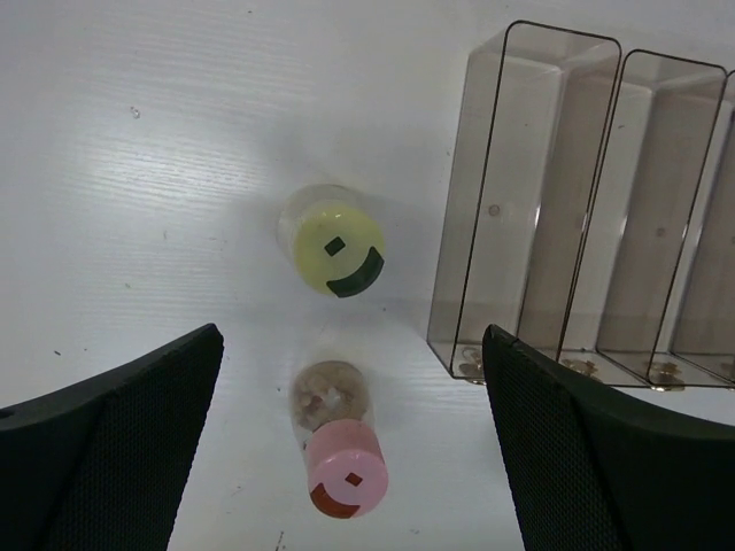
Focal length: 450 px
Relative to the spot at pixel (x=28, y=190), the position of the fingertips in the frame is lower.
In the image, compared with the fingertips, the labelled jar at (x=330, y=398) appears lower.
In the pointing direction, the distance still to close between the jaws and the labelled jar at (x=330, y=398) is 68 mm.
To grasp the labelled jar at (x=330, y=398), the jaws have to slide left.
